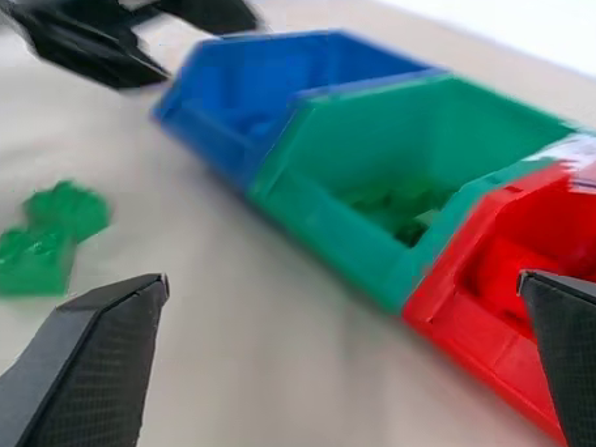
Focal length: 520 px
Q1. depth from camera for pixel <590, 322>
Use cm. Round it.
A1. 8

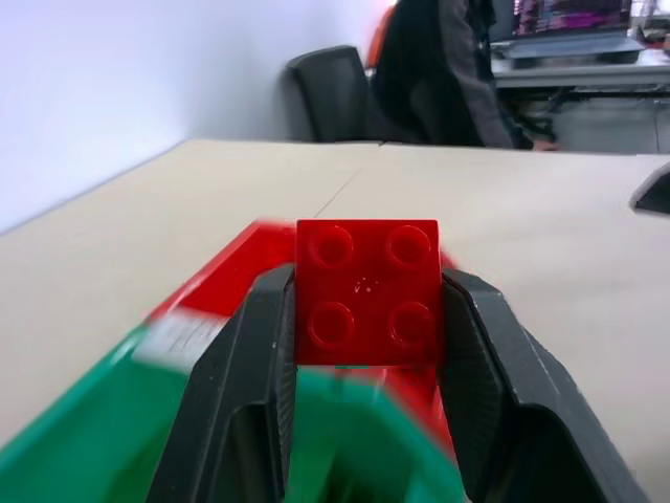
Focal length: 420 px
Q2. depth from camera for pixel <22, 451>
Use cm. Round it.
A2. 17

